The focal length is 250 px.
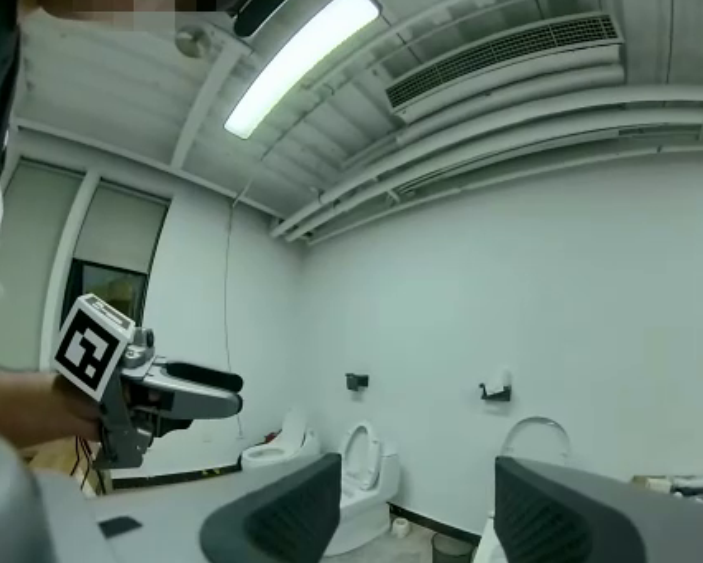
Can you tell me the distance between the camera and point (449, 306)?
63.07 inches

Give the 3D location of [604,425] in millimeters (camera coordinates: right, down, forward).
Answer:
(1260, 679, 704)

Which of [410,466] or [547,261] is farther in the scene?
[410,466]

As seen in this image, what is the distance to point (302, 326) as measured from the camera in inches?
112.04

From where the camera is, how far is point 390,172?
192.4cm

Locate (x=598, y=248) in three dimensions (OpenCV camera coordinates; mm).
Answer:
(1353, -268, 1002)

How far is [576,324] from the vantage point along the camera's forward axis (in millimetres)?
987

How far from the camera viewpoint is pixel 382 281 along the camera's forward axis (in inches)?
83.92

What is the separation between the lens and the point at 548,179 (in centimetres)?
132.7

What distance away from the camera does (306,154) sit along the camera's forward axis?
2.226m

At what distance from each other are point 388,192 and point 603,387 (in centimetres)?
199.9

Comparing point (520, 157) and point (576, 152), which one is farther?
point (520, 157)

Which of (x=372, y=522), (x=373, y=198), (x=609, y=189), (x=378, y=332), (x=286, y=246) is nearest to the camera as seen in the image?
(x=609, y=189)

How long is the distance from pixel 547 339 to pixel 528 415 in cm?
45.5

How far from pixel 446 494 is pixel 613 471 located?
1.066m

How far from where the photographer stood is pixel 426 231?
1.931m

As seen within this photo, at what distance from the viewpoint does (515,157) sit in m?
1.508

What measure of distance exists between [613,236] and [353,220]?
215.4 cm

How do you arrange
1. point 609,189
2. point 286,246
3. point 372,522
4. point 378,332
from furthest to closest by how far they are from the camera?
point 286,246 > point 378,332 > point 372,522 > point 609,189

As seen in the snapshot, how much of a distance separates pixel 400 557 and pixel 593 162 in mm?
2842

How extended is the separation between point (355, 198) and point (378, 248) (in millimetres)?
471

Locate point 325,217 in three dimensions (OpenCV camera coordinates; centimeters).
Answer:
(-25.2, -61.8, 247.0)

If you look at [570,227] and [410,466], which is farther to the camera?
[410,466]
